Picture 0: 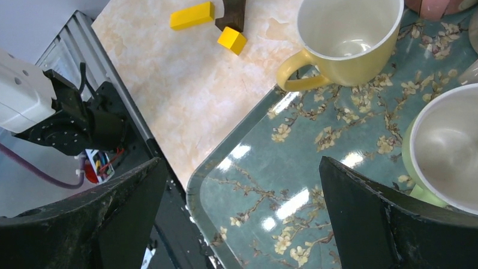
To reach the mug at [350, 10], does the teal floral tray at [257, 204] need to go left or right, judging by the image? right
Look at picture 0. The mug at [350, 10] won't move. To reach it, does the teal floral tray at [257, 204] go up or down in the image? up
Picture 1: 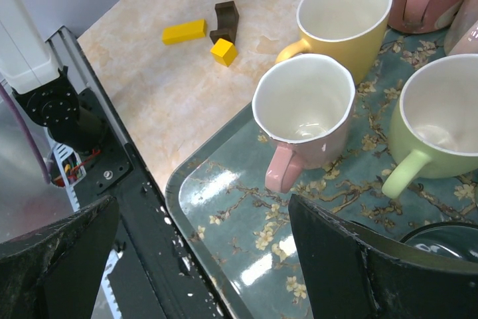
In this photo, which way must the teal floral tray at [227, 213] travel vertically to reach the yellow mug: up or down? up
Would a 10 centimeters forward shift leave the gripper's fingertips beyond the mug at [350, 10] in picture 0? no
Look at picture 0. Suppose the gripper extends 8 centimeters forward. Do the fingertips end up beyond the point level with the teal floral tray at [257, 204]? yes
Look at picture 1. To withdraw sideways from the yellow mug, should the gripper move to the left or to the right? left
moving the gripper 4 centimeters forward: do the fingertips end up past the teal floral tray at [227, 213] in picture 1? no
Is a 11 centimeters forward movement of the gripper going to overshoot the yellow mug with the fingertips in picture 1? no
